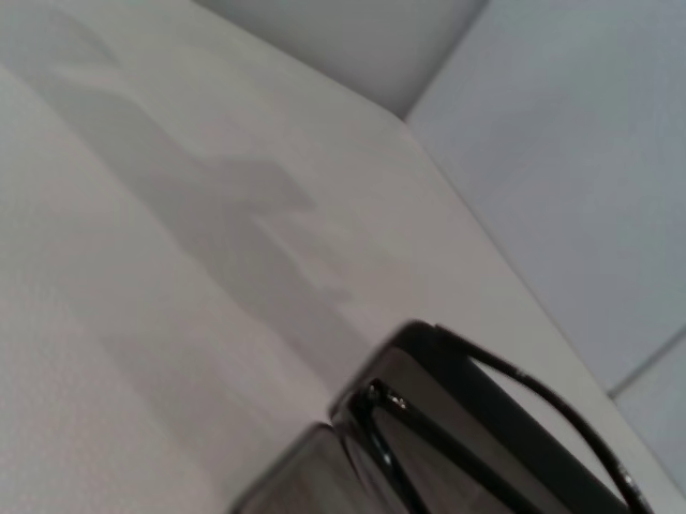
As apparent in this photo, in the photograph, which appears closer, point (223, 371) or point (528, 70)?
point (223, 371)

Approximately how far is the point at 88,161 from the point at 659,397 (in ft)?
1.283

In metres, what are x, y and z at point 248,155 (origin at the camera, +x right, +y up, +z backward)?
(-0.062, 0.063, -0.394)

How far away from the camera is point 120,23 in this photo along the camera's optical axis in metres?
0.421

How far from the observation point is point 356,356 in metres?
0.308

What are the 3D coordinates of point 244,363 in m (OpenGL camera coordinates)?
(-0.041, -0.041, -0.254)

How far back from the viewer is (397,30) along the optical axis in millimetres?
630

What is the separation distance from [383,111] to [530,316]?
0.916 ft

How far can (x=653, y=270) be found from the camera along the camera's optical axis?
18.35 inches

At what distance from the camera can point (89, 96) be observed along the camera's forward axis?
329 mm

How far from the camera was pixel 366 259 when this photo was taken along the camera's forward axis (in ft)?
1.286

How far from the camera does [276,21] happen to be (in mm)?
591

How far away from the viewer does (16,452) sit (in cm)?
17.3

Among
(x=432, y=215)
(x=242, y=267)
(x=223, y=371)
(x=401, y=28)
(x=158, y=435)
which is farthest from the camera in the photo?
(x=401, y=28)

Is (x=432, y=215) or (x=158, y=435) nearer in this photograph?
(x=158, y=435)

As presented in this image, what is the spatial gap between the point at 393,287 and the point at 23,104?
215mm

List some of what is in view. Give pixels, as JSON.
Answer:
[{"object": "thin frame wire", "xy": [573, 416]}]

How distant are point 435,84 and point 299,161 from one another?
0.272 metres
